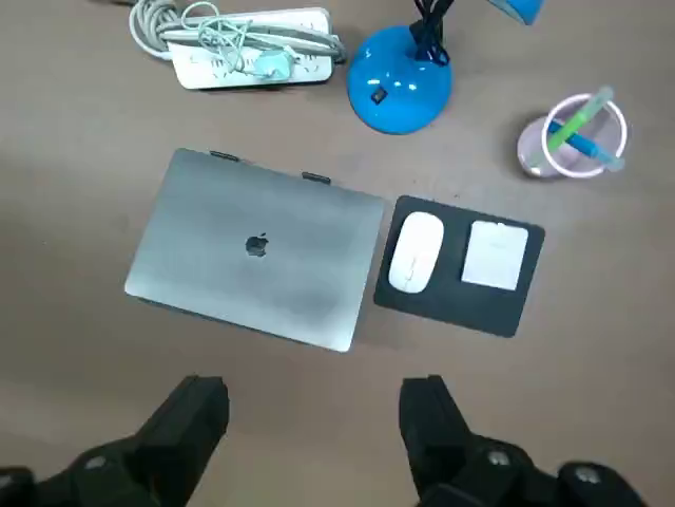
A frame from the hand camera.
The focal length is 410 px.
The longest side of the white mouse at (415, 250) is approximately 0.111 m.
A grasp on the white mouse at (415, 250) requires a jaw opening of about 0.058 m.
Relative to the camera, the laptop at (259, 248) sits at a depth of 0.539 m.
